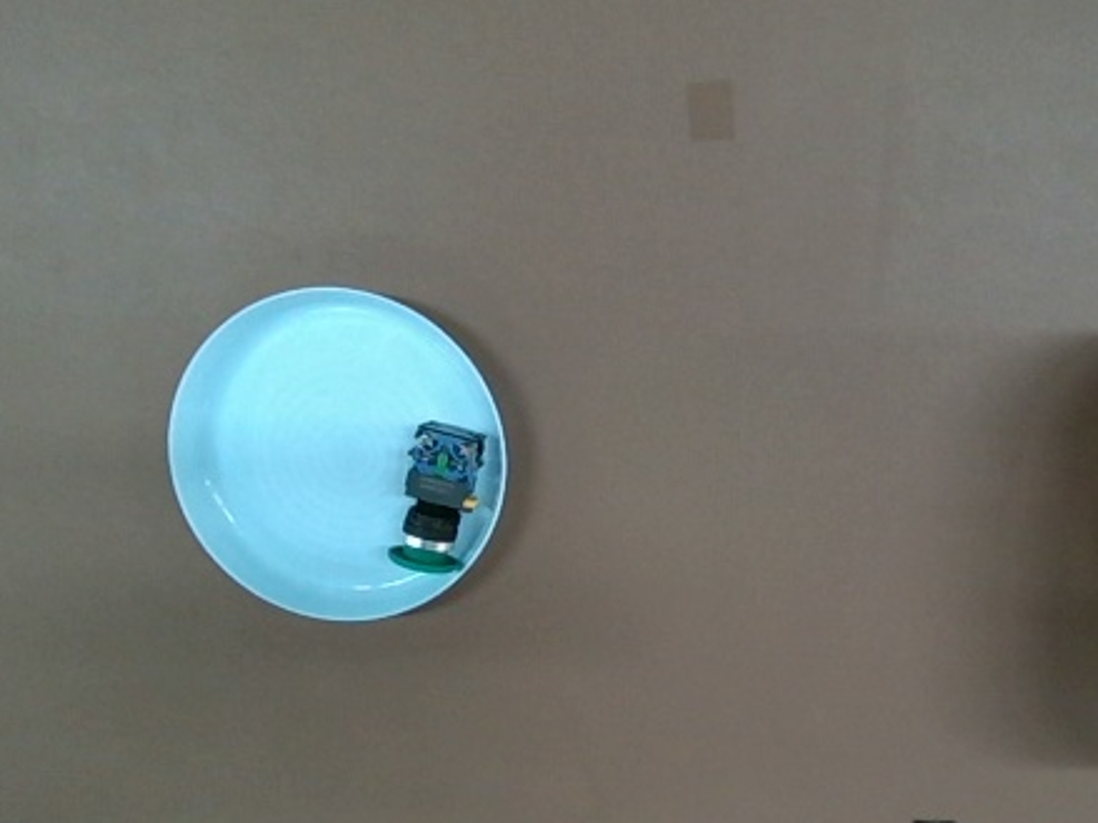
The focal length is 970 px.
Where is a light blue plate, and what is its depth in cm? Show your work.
Location: (301, 401)
Endpoints: (168, 454), (506, 454)
Size in pixels = 506 - 168 = 338 px
Real size: about 18.6 cm
Depth = focal length * real size / size in pixels = 970 * 18.6 / 338 = 53.4 cm
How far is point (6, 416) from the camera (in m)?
0.54
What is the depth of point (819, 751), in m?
0.57
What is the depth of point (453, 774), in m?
0.58
